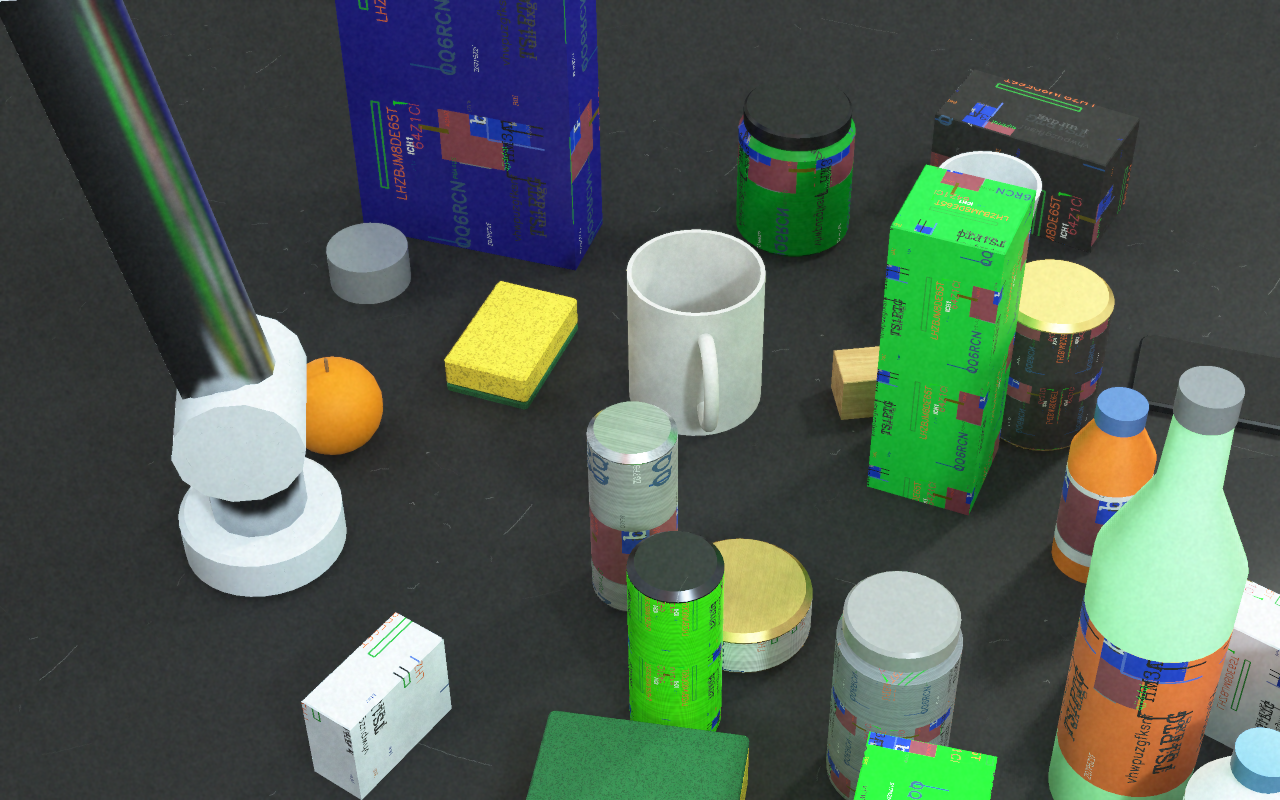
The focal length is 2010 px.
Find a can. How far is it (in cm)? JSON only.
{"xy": [675, 630], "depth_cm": 108.0}
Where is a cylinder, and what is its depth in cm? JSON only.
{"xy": [368, 263], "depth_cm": 144.8}
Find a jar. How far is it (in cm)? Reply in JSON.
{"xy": [795, 166], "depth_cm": 143.3}
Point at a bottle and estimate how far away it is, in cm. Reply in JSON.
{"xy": [1101, 476], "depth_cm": 118.8}
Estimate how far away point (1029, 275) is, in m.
1.300
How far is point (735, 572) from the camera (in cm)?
121.0
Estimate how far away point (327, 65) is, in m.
1.698
